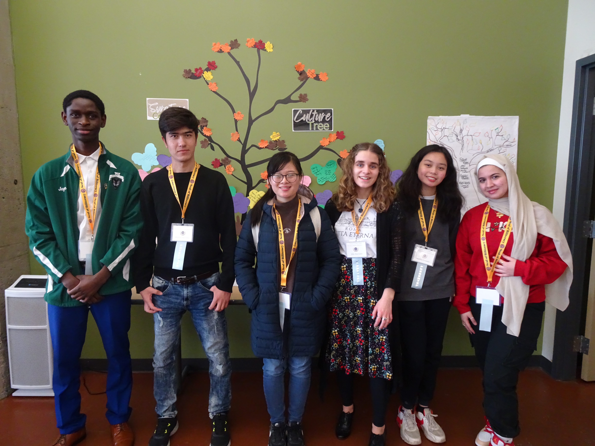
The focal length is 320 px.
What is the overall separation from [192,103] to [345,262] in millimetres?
1742

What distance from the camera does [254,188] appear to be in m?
2.58

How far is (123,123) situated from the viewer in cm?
249

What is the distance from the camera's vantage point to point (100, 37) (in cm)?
242

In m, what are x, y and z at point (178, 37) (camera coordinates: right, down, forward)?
(-0.91, -1.41, 2.43)

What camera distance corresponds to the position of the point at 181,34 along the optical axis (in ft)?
7.95

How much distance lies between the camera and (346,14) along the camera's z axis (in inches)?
95.8

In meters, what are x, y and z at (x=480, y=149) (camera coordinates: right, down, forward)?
(1.47, -0.59, 2.55)

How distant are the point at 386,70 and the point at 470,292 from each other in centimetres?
175

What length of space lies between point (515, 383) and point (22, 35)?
403 cm

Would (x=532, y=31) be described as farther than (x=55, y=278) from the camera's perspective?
Yes

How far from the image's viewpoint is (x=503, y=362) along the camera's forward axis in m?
1.68

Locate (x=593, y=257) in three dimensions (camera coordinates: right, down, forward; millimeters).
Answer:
(2251, 260, 2412)

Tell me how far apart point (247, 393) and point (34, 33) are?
3159mm

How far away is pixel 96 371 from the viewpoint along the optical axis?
2674 mm

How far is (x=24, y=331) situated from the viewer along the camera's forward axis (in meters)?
2.24

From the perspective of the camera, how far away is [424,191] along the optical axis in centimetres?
186

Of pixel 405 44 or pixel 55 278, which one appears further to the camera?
pixel 405 44

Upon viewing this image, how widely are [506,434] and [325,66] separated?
8.66ft

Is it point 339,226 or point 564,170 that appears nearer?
point 339,226

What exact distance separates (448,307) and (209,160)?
6.58ft
